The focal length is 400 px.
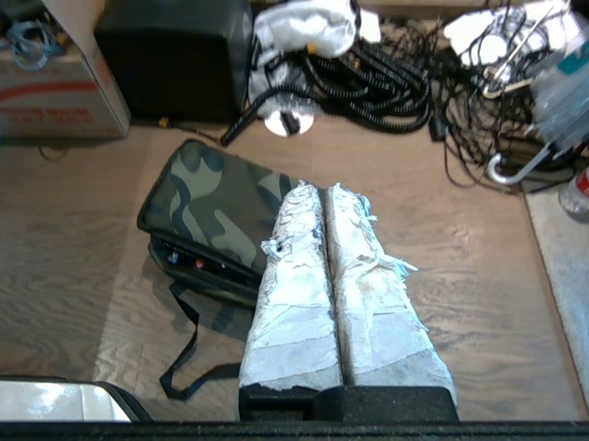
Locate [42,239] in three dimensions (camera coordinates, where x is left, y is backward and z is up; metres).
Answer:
(0.517, -0.802, -0.040)

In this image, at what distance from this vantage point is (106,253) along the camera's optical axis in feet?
2.584

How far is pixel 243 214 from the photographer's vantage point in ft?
2.084

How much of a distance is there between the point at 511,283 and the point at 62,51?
95.0cm

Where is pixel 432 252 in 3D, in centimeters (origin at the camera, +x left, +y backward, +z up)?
(-27.4, -79.5, -6.4)

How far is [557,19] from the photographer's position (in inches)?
39.66

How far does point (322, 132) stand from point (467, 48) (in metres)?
0.413

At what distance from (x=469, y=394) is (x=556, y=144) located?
1.574ft

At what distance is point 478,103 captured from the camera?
960 mm

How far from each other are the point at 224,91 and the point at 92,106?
0.281 meters

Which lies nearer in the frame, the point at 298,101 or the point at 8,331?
the point at 8,331

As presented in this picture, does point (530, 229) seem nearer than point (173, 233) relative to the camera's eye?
No

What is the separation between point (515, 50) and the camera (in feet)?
3.096

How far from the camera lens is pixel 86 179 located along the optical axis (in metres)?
0.872

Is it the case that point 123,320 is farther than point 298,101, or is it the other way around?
point 298,101

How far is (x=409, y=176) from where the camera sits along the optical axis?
34.65 inches

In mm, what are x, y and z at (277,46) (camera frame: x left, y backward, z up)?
(43, -947, 415)

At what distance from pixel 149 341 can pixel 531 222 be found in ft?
2.596

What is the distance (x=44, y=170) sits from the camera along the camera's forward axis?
88.4 cm

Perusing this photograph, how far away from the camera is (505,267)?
78.1 centimetres

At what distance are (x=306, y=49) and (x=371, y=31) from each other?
0.246 meters
